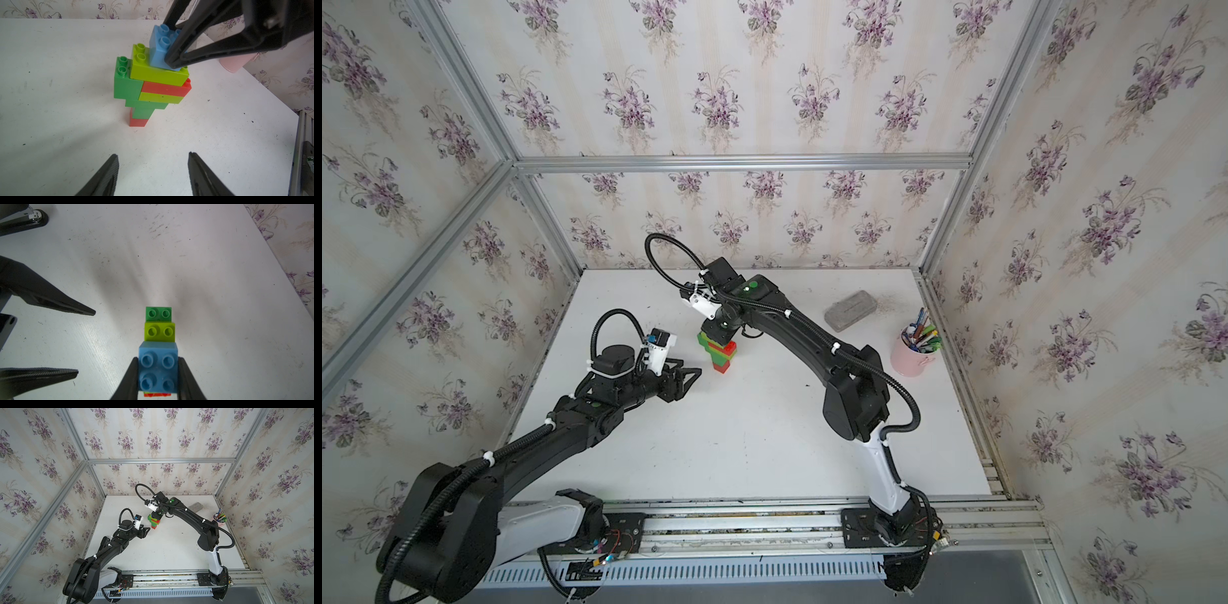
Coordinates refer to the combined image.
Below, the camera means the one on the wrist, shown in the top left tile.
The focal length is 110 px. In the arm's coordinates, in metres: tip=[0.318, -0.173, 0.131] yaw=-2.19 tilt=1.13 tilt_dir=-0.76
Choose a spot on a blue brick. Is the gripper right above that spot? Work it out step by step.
Blue brick: pixel (157, 49)
Spot straight below the gripper: (135, 171)
Gap right in the picture ≈ -0.016 m, ignoring height (the point only appears right of the landing spot because of the viewpoint)
Gap up in the picture ≈ 0.060 m
Picture right, in the arm's axes = (cos(yaw), sin(yaw)) = (cos(-2.19), sin(-2.19)) = (-0.580, -0.814)
Picture up, in the arm's axes = (-sin(yaw), cos(yaw)) = (0.814, -0.580)
Move = gap right × picture right + gap up × picture up = -0.016 × (-0.580, -0.814) + 0.060 × (0.814, -0.580) = (0.058, -0.022) m
Goal = tip + move = (0.318, -0.173) + (0.058, -0.022) = (0.376, -0.195) m
Distance to move = √(0.058² + (-0.022)²) = 0.062 m
Lined up (within 0.02 m)? 0.062 ≥ 0.02, so no
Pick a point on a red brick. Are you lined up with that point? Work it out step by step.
Red brick: pixel (137, 122)
Spot straight below the gripper: (135, 171)
Gap right in the picture ≈ -0.008 m
Gap up in the picture ≈ 0.074 m
Picture right, in the arm's axes = (cos(yaw), sin(yaw)) = (cos(-2.19), sin(-2.19)) = (-0.580, -0.814)
Picture up, in the arm's axes = (-sin(yaw), cos(yaw)) = (0.814, -0.580)
Move = gap right × picture right + gap up × picture up = -0.008 × (-0.580, -0.814) + 0.074 × (0.814, -0.580) = (0.065, -0.036) m
Goal = tip + move = (0.318, -0.173) + (0.065, -0.036) = (0.383, -0.209) m
Distance to move = √(0.065² + (-0.036)²) = 0.074 m
Lined up (within 0.02 m)? 0.074 ≥ 0.02, so no
